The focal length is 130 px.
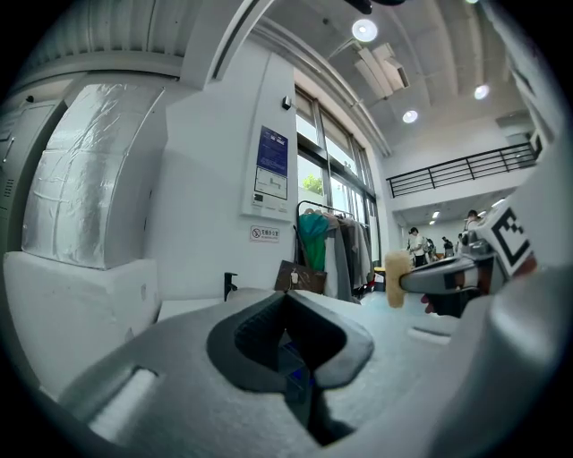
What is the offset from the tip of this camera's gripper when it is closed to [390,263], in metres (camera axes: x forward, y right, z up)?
(0.055, 0.145, 0.000)

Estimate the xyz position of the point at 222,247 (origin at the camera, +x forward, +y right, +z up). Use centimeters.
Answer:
(79.1, -39.5, -12.6)

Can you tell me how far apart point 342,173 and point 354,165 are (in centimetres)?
126.6

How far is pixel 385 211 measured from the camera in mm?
3494

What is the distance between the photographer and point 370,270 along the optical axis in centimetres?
121.0

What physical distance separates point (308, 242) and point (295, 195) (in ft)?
1.428

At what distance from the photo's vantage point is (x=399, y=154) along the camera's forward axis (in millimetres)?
3969

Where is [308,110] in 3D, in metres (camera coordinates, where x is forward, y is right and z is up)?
(2.293, 0.468, 2.448)

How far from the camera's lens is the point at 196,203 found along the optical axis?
719mm

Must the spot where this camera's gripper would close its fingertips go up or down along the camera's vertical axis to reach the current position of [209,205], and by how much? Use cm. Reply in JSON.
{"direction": "up", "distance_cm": 18.9}

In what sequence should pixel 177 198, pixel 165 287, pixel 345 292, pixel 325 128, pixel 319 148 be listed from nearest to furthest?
pixel 165 287 < pixel 177 198 < pixel 345 292 < pixel 319 148 < pixel 325 128

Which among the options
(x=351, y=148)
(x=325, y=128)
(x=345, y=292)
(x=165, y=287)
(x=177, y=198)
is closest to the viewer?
(x=165, y=287)

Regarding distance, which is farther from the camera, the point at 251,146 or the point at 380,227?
the point at 380,227

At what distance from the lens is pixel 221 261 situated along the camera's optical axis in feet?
2.543

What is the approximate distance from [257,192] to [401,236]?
19.489ft

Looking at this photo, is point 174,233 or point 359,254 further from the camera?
point 359,254

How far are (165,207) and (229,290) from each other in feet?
1.924

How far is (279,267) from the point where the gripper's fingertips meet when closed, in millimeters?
958

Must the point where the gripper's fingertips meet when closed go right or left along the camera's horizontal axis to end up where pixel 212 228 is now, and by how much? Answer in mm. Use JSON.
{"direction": "left", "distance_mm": 455}

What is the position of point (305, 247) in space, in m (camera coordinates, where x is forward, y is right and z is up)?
(1.151, 0.170, -0.174)

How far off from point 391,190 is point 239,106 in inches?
218.17

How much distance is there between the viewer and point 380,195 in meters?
3.644

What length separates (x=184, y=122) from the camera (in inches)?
26.41

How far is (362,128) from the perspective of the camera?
3.358 metres

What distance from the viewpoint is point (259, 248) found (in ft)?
3.115

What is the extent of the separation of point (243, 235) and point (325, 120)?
3.389m

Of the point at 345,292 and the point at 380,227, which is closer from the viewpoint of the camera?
the point at 345,292
